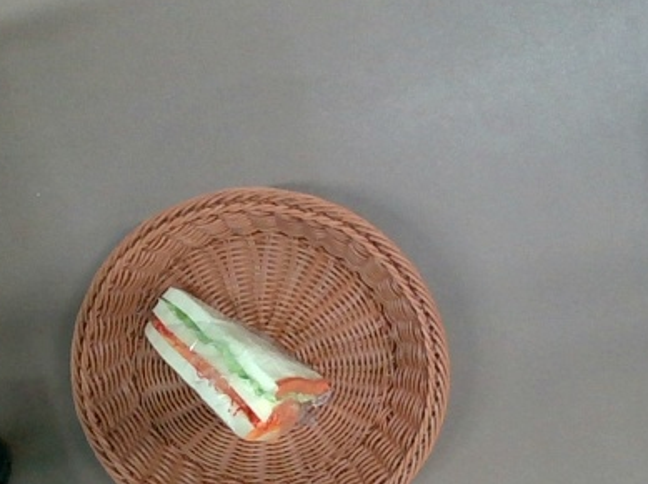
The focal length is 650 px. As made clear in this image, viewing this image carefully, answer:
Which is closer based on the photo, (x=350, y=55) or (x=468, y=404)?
(x=350, y=55)

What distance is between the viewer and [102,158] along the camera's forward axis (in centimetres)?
52.4

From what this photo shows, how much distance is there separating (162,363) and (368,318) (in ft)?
0.576

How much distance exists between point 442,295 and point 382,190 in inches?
3.97

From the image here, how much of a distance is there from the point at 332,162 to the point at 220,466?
27.6cm

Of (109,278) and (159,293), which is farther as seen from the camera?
(159,293)

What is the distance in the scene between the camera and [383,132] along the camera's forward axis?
1.725ft

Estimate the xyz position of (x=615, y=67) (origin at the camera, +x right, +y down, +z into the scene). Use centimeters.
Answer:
(22.5, -13.4, 52.4)

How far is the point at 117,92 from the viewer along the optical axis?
20.40 inches

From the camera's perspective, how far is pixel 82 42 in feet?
1.686

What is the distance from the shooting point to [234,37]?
20.30 inches

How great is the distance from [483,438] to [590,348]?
11.9 centimetres

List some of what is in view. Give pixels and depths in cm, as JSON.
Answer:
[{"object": "basket", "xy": [345, 468], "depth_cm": 53.7}, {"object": "sandwich", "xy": [235, 365], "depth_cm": 44.7}]

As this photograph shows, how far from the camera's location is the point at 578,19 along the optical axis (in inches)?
20.43

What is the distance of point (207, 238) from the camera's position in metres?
0.513

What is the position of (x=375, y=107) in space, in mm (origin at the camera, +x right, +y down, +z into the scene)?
(40, -105, 523)

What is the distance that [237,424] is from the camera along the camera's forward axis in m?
0.427

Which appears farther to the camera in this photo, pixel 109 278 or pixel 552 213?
pixel 552 213
